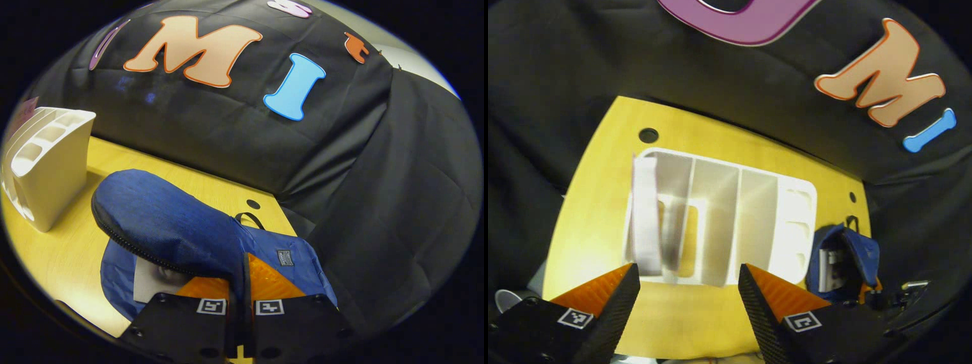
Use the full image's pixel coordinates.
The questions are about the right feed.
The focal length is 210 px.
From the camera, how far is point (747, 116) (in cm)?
54.2

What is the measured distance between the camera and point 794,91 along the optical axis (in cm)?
39.4

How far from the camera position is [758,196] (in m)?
0.432

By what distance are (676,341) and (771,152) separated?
2.220 ft

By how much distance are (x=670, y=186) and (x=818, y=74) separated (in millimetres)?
397

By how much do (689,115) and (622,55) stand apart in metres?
0.309

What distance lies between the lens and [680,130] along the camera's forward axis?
55.1cm

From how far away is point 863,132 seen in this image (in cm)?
48.8

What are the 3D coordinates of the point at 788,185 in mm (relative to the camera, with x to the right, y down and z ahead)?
(115, 7, 387)

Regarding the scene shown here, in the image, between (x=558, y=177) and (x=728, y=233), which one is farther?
(x=558, y=177)

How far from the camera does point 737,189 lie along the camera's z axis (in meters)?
0.342

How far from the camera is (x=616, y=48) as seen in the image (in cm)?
27.7

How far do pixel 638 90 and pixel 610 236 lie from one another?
16.33 inches

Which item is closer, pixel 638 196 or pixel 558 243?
pixel 638 196

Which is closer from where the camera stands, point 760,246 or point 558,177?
point 760,246

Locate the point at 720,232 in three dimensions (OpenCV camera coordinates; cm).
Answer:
(-1.6, 10.6, 37.0)

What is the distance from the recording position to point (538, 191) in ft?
1.563
